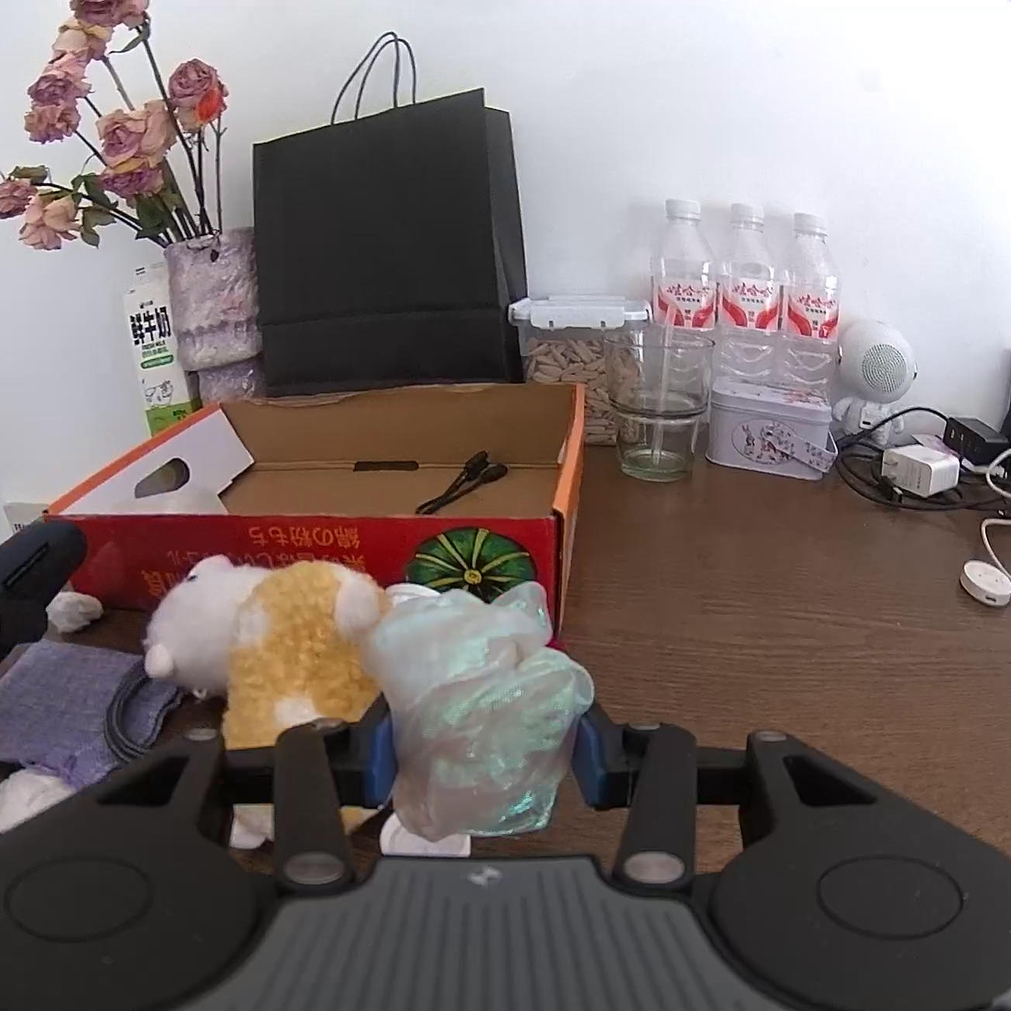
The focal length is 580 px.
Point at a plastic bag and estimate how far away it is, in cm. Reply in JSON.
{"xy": [486, 707], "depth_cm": 11.2}
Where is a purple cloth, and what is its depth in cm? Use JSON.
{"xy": [41, 718], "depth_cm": 22.9}
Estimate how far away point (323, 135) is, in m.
0.42
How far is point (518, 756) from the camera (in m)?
0.11
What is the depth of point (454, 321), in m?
0.47
